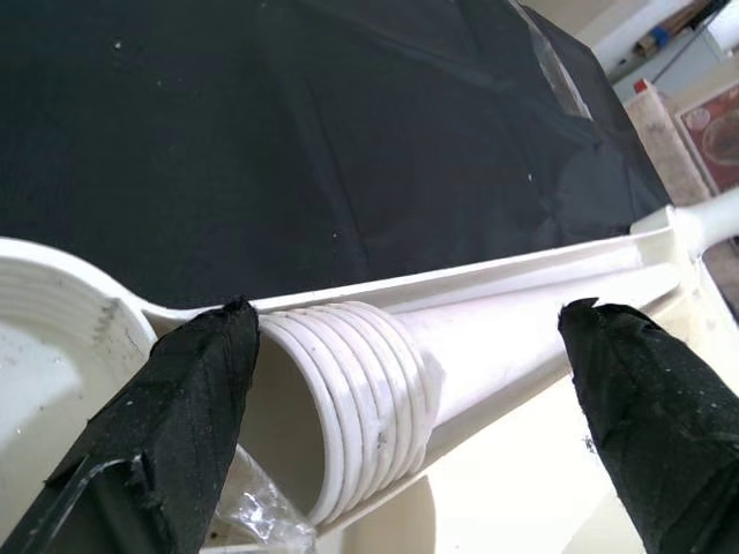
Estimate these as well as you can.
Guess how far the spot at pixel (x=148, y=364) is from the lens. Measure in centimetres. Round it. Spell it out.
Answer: Seven centimetres.
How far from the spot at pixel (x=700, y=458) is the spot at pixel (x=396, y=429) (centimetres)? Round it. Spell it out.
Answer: Six centimetres.
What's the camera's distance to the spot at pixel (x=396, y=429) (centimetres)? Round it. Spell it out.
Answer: Ten centimetres.
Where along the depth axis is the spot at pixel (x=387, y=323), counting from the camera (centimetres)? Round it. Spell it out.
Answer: Eleven centimetres.
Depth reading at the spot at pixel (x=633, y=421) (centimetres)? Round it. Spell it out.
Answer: Seven centimetres.
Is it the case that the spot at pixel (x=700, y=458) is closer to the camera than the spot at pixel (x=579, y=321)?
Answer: Yes.
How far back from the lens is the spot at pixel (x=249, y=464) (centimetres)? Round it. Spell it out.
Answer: Nine centimetres.
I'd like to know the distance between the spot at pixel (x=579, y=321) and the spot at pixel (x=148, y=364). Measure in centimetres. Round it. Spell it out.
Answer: Eight centimetres.
